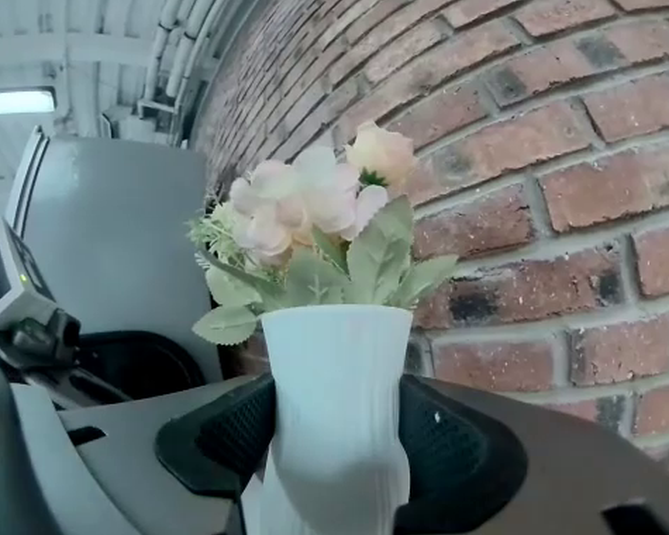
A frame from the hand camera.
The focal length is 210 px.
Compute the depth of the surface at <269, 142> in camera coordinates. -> About 0.403 metres
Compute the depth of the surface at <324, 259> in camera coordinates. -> About 0.080 metres
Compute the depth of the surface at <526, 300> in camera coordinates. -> About 0.129 metres
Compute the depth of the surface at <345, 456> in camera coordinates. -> About 0.066 metres
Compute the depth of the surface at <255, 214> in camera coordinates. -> About 0.085 metres
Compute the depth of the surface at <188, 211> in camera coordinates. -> About 0.514 metres
